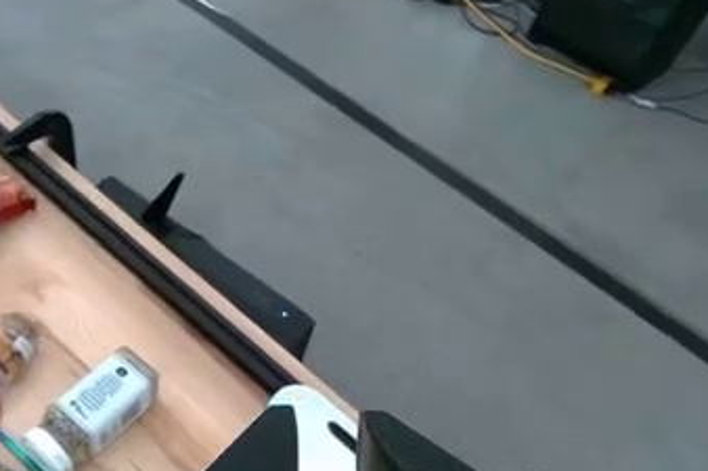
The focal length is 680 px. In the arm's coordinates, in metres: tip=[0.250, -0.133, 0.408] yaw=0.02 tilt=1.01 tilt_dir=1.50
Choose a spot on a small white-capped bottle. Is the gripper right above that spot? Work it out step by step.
Small white-capped bottle: pixel (95, 411)
Spot straight below the gripper: below the image
Offset right in the image: about -0.090 m
Offset up in the image: about 0.204 m
Image right, in the arm's axes = (cos(yaw), sin(yaw)) = (cos(0.02), sin(0.02)) = (1.000, 0.020)
Image up, in the arm's axes = (-sin(yaw), cos(yaw)) = (-0.020, 1.000)
Move = offset right * image right + offset up * image up = -0.090 * (1.000, 0.020) + 0.204 * (-0.020, 1.000) = (-0.094, 0.202) m
Target = tip + move = (0.250, -0.133) + (-0.094, 0.202) = (0.156, 0.069) m
Distance to move = sqrt((-0.094)^2 + 0.202^2) = 0.223 m
Lined up (within 0.02 m)? 0.223 >= 0.02, so no
